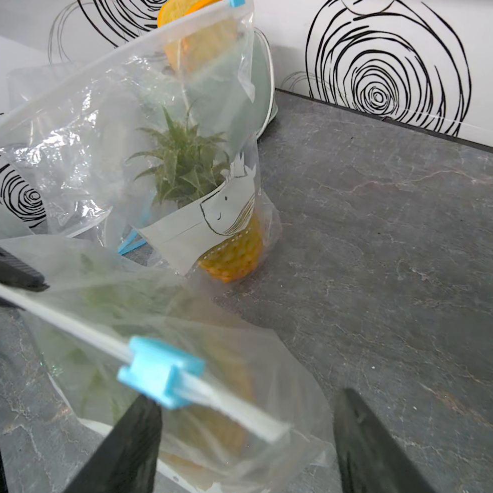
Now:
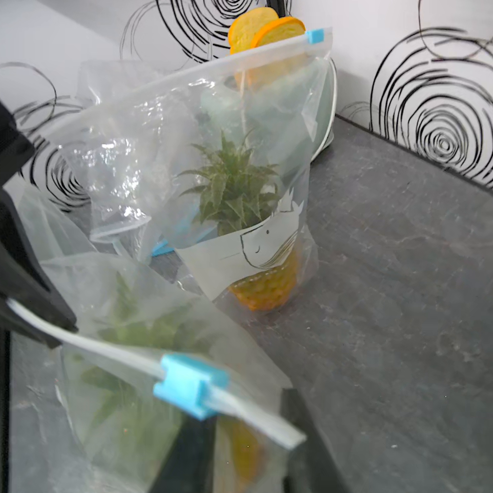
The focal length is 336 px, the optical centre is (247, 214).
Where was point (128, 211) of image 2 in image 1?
[85, 211]
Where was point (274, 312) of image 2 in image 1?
[247, 279]
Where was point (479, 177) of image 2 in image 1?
[413, 120]
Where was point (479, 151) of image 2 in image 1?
[409, 96]
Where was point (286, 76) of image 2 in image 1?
[216, 43]
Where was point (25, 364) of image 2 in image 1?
[6, 389]
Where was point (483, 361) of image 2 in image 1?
[437, 276]
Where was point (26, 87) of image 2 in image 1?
out of view
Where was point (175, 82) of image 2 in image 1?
[108, 64]
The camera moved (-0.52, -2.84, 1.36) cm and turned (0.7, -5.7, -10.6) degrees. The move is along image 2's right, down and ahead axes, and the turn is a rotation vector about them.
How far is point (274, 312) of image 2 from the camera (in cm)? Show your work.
Same point in image 1: (247, 279)
Lens distortion: small, but non-square pixels can throw off triangulation
Depth by eye ≈ 43.8 cm
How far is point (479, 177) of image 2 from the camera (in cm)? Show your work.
Same point in image 1: (413, 120)
Lens distortion: small, but non-square pixels can throw off triangulation
Depth by eye ≈ 54.4 cm
